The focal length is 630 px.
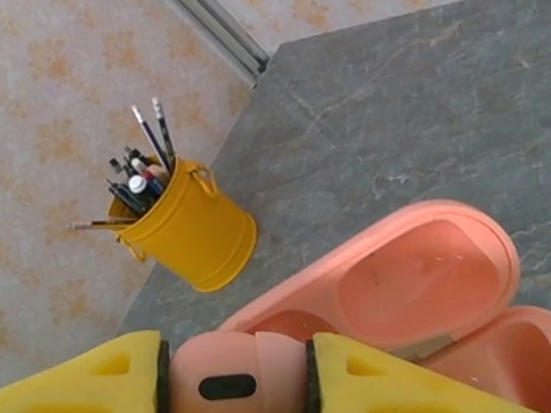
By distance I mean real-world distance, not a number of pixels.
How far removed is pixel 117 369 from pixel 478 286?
0.189ft

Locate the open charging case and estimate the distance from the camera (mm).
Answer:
(428, 281), 108 mm

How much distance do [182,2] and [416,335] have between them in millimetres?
762

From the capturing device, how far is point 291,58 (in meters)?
0.786

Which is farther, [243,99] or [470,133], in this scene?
[243,99]

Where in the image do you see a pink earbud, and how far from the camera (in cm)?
(224, 389), 8.4 cm

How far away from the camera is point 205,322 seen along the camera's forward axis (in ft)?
1.976

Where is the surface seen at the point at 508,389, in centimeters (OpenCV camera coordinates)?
(3.6, 2.8, 10.3)

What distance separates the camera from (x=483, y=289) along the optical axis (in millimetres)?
103

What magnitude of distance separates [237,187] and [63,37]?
0.274 metres

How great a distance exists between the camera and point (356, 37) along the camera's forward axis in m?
0.710

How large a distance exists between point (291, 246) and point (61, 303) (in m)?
0.311

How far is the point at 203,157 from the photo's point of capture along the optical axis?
0.849 metres

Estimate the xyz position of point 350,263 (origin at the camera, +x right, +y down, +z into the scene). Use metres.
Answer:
(0.012, 0.009, 0.104)

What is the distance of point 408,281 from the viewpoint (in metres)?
0.108

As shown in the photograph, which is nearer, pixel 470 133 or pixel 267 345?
pixel 267 345

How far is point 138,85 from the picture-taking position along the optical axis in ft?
2.551

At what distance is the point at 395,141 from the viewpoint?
56.9cm

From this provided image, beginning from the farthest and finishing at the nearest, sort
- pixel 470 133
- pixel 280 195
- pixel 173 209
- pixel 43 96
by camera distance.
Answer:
pixel 43 96 → pixel 280 195 → pixel 173 209 → pixel 470 133
